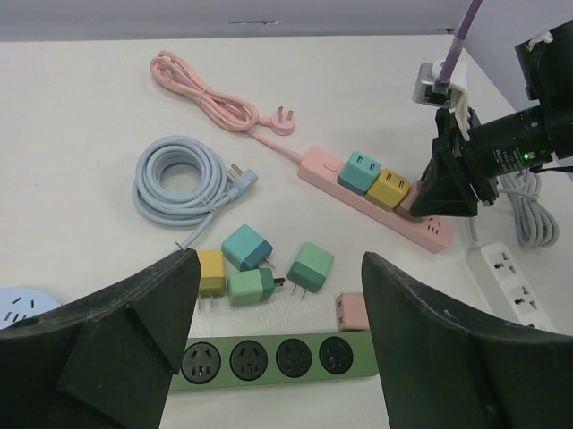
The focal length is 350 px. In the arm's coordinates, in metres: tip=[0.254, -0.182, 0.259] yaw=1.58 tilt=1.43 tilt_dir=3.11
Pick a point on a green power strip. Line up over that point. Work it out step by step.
Green power strip: pixel (224, 362)
Spot straight below the gripper: (229, 347)
Offset right in the picture ≈ -0.003 m
Offset up in the picture ≈ -0.013 m
Picture right, in the arm's axes = (cos(yaw), sin(yaw)) = (cos(1.58), sin(1.58)) = (-0.009, 1.000)
Picture up, in the arm's axes = (-sin(yaw), cos(yaw)) = (-1.000, -0.009)
Move = offset right × picture right + offset up × picture up = -0.003 × (-0.009, 1.000) + (-0.013) × (-1.000, -0.009) = (0.013, -0.003) m
Target = tip + move = (0.254, -0.182) + (0.013, -0.003) = (0.267, -0.185) m
Length of the move = √(0.013² + (-0.003)²) = 0.013 m
Lined up before the move (within 0.02 m)? 0.013 < 0.02, so yes
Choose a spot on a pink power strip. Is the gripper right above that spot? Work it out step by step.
Pink power strip: pixel (319, 169)
Spot straight below the gripper: (229, 347)
Offset right in the picture ≈ 0.096 m
Offset up in the picture ≈ 0.233 m
Picture right, in the arm's axes = (cos(yaw), sin(yaw)) = (cos(1.58), sin(1.58)) = (-0.009, 1.000)
Picture up, in the arm's axes = (-sin(yaw), cos(yaw)) = (-1.000, -0.009)
Move = offset right × picture right + offset up × picture up = 0.096 × (-0.009, 1.000) + 0.233 × (-1.000, -0.009) = (-0.234, 0.094) m
Target = tip + move = (0.254, -0.182) + (-0.234, 0.094) = (0.020, -0.088) m
Length of the move = √((-0.234)² + 0.094²) = 0.252 m
Lined up (within 0.02 m)? 0.252 ≥ 0.02, so no
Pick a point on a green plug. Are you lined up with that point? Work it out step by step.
Green plug: pixel (311, 267)
Spot straight below the gripper: (229, 347)
Offset right in the picture ≈ 0.084 m
Offset up in the picture ≈ 0.092 m
Picture right, in the arm's axes = (cos(yaw), sin(yaw)) = (cos(1.58), sin(1.58)) = (-0.009, 1.000)
Picture up, in the arm's axes = (-sin(yaw), cos(yaw)) = (-1.000, -0.009)
Move = offset right × picture right + offset up × picture up = 0.084 × (-0.009, 1.000) + 0.092 × (-1.000, -0.009) = (-0.093, 0.083) m
Target = tip + move = (0.254, -0.182) + (-0.093, 0.083) = (0.161, -0.099) m
Length of the move = √((-0.093)² + 0.083²) = 0.125 m
Lined up (within 0.02 m)? 0.125 ≥ 0.02, so no
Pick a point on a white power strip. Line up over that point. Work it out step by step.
White power strip: pixel (510, 295)
Spot straight below the gripper: (229, 347)
Offset right in the picture ≈ 0.350 m
Offset up in the picture ≈ 0.082 m
Picture right, in the arm's axes = (cos(yaw), sin(yaw)) = (cos(1.58), sin(1.58)) = (-0.009, 1.000)
Picture up, in the arm's axes = (-sin(yaw), cos(yaw)) = (-1.000, -0.009)
Move = offset right × picture right + offset up × picture up = 0.350 × (-0.009, 1.000) + 0.082 × (-1.000, -0.009) = (-0.085, 0.349) m
Target = tip + move = (0.254, -0.182) + (-0.085, 0.349) = (0.169, 0.167) m
Length of the move = √((-0.085)² + 0.349²) = 0.359 m
Lined up before the move (within 0.02 m)? 0.359 ≥ 0.02, so no
